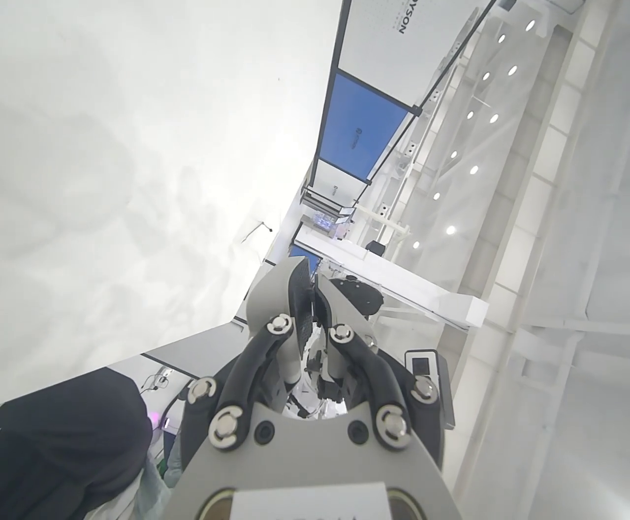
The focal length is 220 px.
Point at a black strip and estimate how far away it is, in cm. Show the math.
Position in the image: (399, 103)
Edges: (337, 72), (419, 112)
Apparent span = √((419 - 337)² + (112 - 72)²) = 91 px
True span ≈ 94.4 cm
Depth = focal length × true span / apparent span = 220 × 94.4 / 91 = 228.2 cm
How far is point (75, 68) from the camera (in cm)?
9.3
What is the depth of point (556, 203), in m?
4.67
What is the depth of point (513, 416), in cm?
400.4
